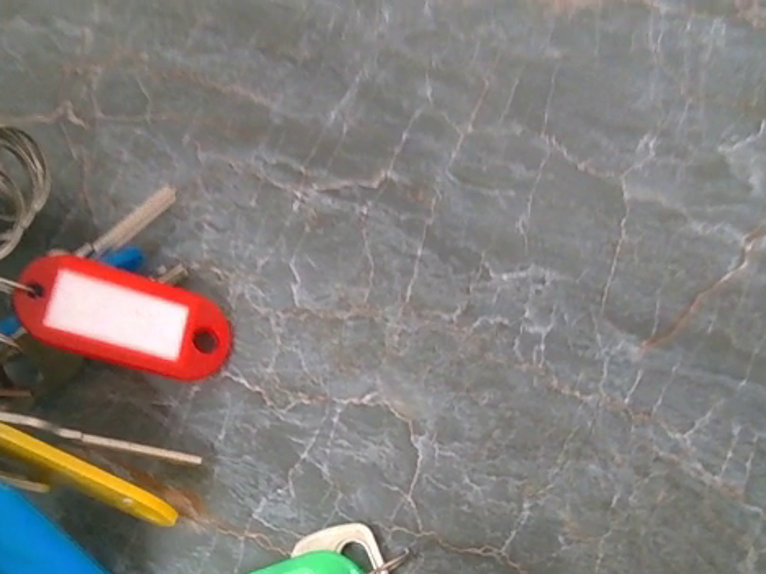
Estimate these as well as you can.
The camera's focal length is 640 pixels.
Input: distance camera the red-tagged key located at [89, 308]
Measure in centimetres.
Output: 14.7 centimetres
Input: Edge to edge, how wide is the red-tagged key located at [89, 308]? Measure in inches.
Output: 0.8 inches
